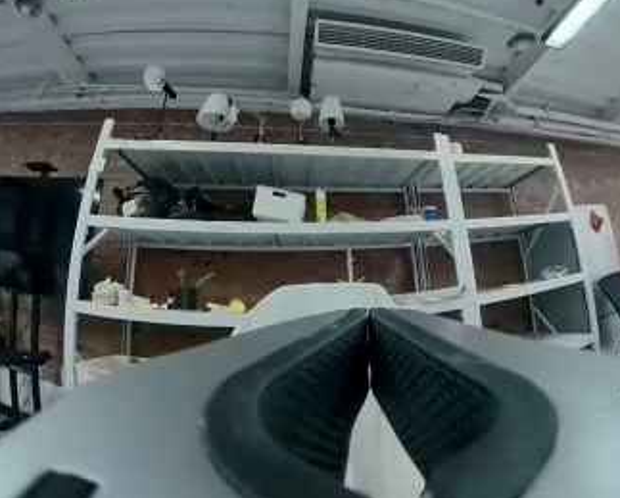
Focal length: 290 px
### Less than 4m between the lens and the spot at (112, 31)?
Yes

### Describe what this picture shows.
A dark-tipped gripper points toward white metal shelves holding assorted items and topped with lamps, set against a brick wall under a white ceiling with an air vent.

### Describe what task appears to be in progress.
No clear task is visible; the closed gripper is simply facing some shelving and holds nothing that can be made out.

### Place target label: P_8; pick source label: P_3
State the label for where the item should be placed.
The item should be placed at P_8.

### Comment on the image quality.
The image is rather soft and low in resolution, with wide-angle distortion bending the edges of the scene.

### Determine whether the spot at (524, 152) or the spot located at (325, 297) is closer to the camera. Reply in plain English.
The spot located at (325, 297) is nearer.

